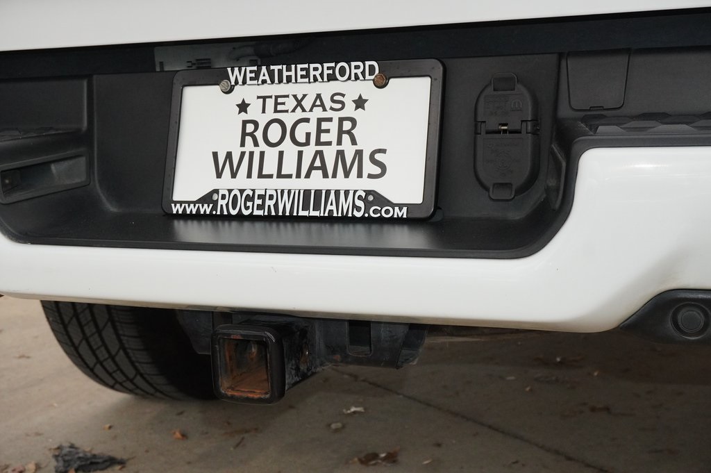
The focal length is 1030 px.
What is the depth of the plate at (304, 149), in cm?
106.2
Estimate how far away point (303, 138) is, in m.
1.055
